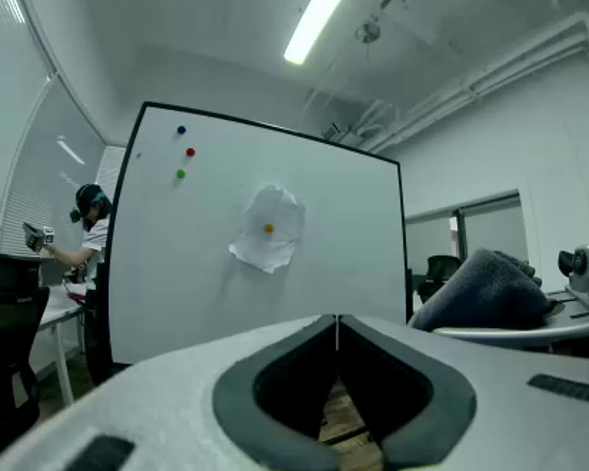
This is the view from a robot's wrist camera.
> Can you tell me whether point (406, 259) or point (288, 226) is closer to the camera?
Point (288, 226)
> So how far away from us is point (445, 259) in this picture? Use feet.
4.3 feet
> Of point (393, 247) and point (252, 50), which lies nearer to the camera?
Point (393, 247)
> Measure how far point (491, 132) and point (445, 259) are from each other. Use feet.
5.0 feet
